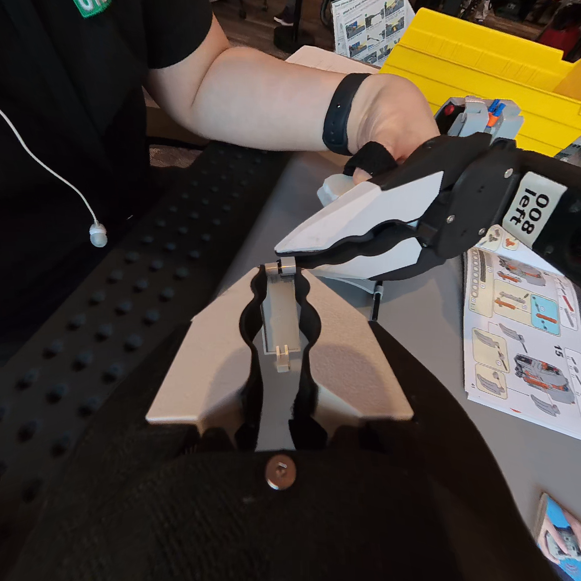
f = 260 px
Question: So how far away from us is the curved grey panel located at (279,317) in this picture?
Answer: 0.162 m

Question: What depth would a depth sensor at the camera report for the spot at (442,159)?
Answer: 0.143 m

Question: Estimate the distance that separates the spot at (382,564) and the grey desk located at (423,330).
Answer: 0.239 m

Question: Quick sanity check: the spot at (310,376) more than 0.2 m out from the camera? Return a boolean.
Answer: false

Question: is the instruction booklet located at (524,330) more distant from the lens than the spot at (540,2)
Return a boolean.
Answer: false

Question: Quick one: depth of the grey desk located at (423,330)?
Answer: 0.250 m

